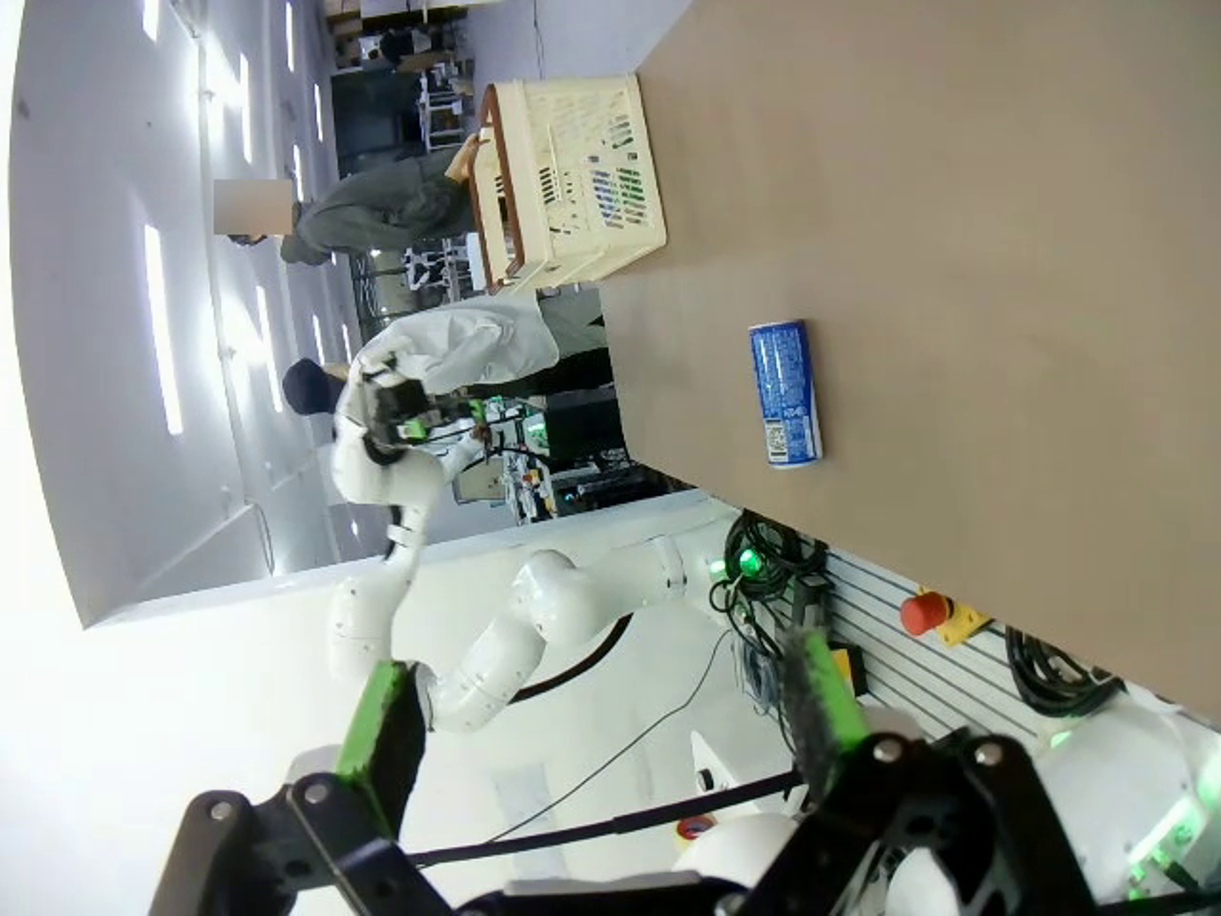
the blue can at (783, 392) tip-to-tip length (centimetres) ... 13.3
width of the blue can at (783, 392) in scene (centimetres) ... 5.2
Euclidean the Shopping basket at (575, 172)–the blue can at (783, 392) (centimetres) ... 44.2
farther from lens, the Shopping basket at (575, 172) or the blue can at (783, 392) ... Shopping basket
